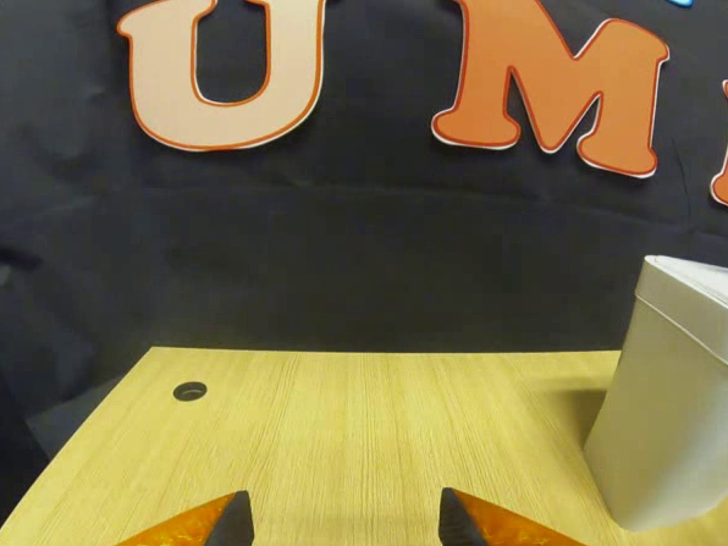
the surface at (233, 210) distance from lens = 50 centimetres.
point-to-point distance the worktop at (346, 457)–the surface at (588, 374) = 44 centimetres.
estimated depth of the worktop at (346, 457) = 40 centimetres.
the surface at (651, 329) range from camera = 30 centimetres.
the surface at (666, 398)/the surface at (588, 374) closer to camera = The surface at (666, 398).
